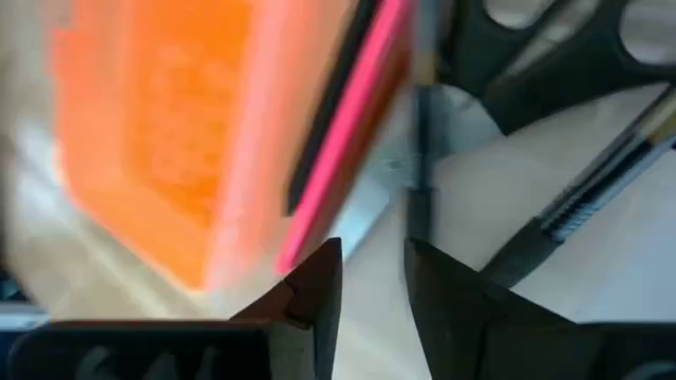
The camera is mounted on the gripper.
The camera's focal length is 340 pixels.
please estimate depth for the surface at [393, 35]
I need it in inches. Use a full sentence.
As far as I can tell, the surface at [393, 35] is 4.3 in from the camera.

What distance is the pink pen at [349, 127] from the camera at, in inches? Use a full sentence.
The pink pen at [349, 127] lies at roughly 5.0 in from the camera.

